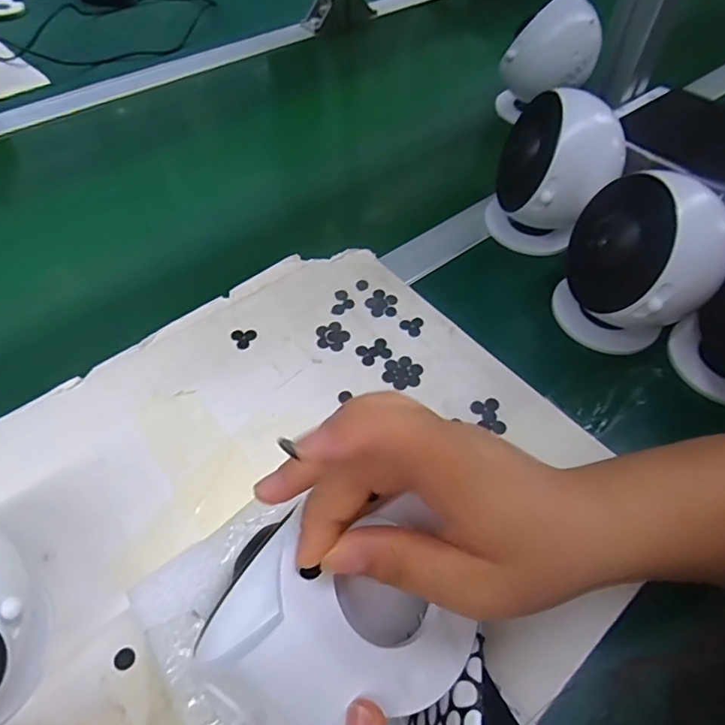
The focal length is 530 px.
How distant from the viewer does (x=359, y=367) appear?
0.402 metres

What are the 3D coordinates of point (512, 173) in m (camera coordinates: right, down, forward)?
(0.129, -0.164, 0.453)

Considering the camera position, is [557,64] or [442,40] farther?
[442,40]

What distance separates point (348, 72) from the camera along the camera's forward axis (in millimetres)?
830

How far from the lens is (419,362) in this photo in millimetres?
405

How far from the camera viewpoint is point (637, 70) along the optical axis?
49.0 centimetres

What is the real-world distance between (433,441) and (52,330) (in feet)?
4.113

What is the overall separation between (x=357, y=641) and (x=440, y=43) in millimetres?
1216

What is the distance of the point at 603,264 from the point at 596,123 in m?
0.116

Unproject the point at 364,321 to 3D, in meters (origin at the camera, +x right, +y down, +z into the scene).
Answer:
(0.002, -0.033, 0.426)

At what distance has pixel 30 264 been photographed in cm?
109.3

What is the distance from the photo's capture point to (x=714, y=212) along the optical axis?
0.345 metres

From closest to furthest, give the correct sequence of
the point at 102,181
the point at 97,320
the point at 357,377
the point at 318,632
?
the point at 318,632
the point at 357,377
the point at 102,181
the point at 97,320

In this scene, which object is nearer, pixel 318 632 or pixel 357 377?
pixel 318 632

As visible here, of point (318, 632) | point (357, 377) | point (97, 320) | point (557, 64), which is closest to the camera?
point (318, 632)

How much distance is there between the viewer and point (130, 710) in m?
0.273

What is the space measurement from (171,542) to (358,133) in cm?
75.2

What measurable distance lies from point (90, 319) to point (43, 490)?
38.35 inches

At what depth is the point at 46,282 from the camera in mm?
1126

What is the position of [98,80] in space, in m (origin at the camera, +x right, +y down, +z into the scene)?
(-0.335, -0.359, 0.673)

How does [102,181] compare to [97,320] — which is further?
[97,320]

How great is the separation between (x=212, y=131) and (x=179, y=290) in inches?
14.64

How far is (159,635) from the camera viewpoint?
262 millimetres
